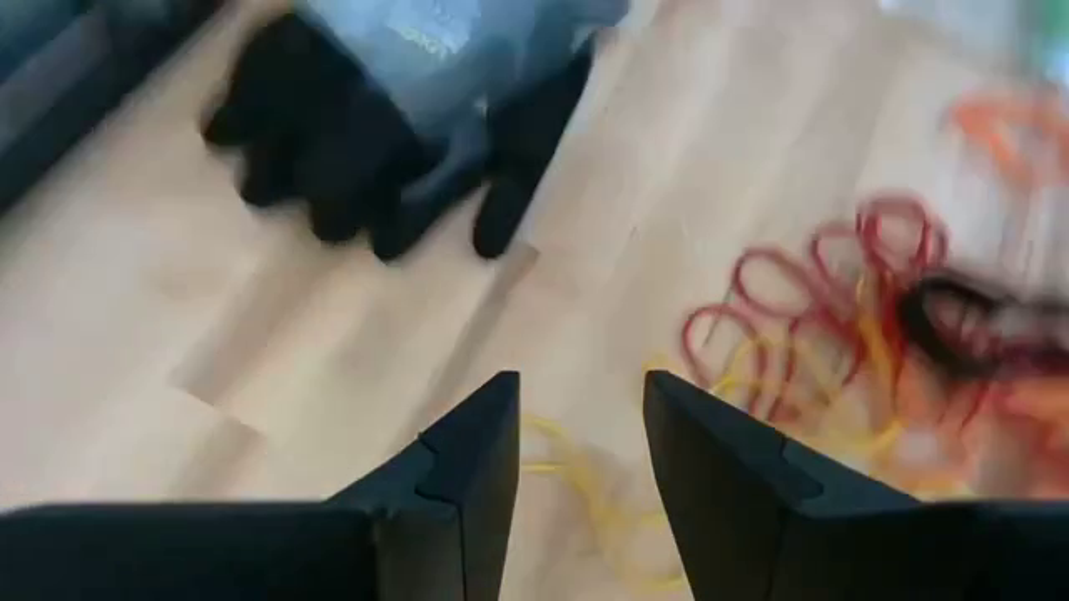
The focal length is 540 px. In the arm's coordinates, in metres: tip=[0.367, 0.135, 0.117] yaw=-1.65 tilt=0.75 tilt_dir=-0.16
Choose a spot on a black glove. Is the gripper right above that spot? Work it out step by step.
Black glove: at (343, 142)
Where the gripper would land: (545, 464)
Error right in the image ≈ -0.083 m
Error up in the image ≈ 0.119 m
Image right, in the arm's axes = (cos(yaw), sin(yaw)) = (cos(-1.65), sin(-1.65)) = (-0.079, -0.997)
Image up, in the arm's axes = (-sin(yaw), cos(yaw)) = (0.997, -0.079)
Move = error right · image right + error up · image up = -0.083 · (-0.079, -0.997) + 0.119 · (0.997, -0.079) = (0.125, 0.073) m
Goal = tip + move = (0.367, 0.135) + (0.125, 0.073) = (0.492, 0.208) m
Distance to move = √(0.125² + 0.073²) = 0.145 m
Lined up (within 0.02 m)? 0.145 ≥ 0.02, so no
